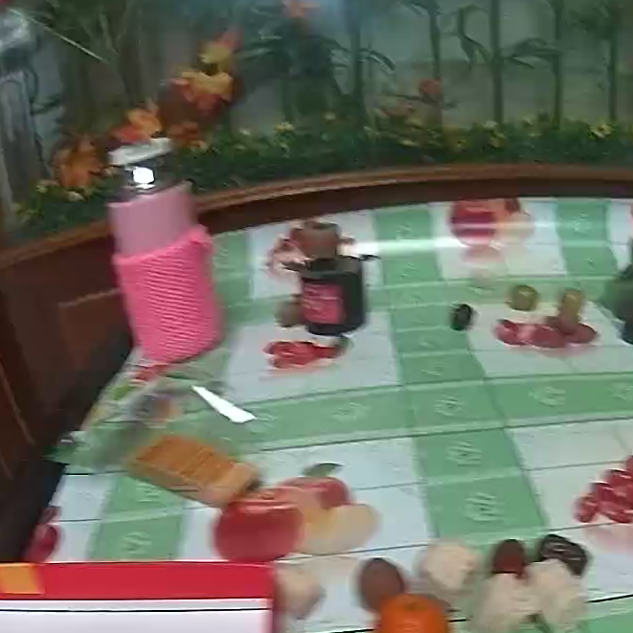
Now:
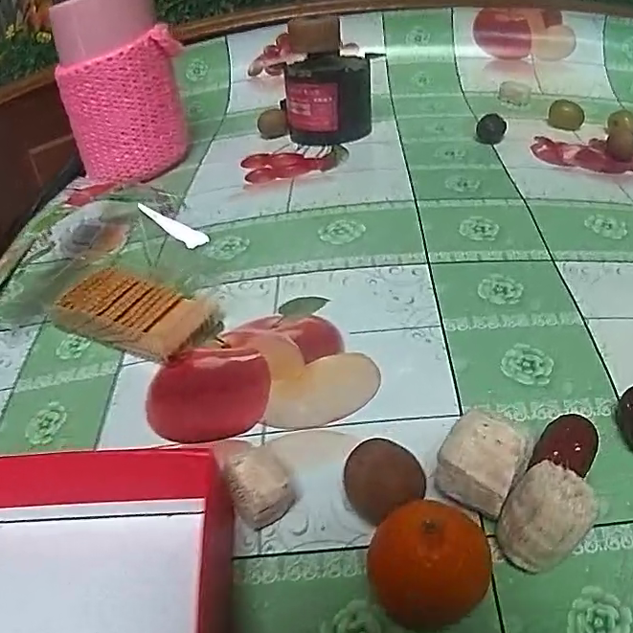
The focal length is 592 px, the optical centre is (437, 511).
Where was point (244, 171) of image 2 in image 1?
[270, 357]
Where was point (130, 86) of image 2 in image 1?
[178, 281]
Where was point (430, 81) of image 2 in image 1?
[415, 272]
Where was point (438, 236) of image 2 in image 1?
[419, 414]
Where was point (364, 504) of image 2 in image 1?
[368, 601]
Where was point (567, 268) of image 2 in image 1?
[516, 433]
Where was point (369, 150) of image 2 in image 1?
[366, 340]
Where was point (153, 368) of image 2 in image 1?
[214, 512]
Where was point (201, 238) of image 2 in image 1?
[243, 415]
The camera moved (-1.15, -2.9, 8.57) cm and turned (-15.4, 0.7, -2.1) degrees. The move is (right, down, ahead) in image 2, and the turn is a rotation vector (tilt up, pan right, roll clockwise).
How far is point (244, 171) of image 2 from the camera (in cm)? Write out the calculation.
Match in image 1: (270, 357)
Lens distortion: too large to triangulate
Depth ≈ 31.1 cm
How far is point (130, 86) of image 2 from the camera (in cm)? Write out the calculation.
Match in image 1: (178, 281)
Lens distortion: too large to triangulate
Depth ≈ 25.3 cm
